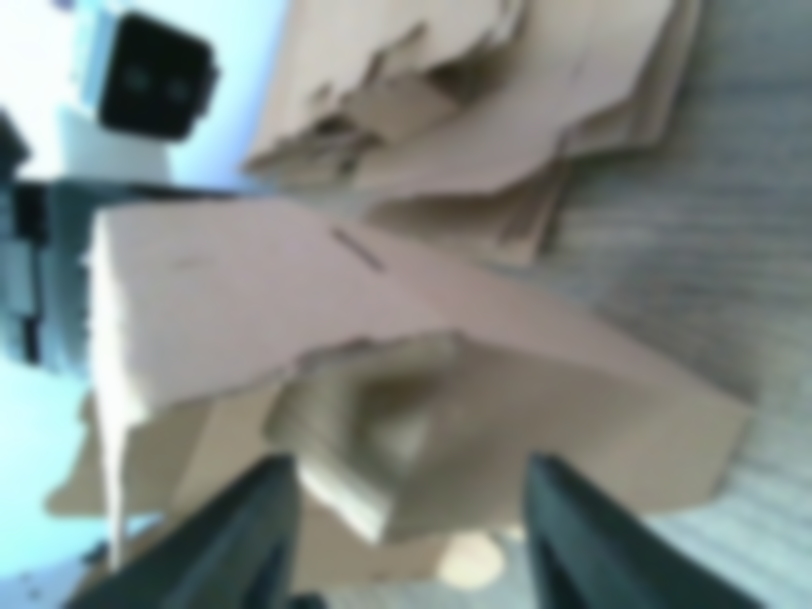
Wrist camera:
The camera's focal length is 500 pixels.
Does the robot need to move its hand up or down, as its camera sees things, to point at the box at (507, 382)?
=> up
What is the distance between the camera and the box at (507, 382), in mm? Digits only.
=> 104
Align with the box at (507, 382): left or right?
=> right
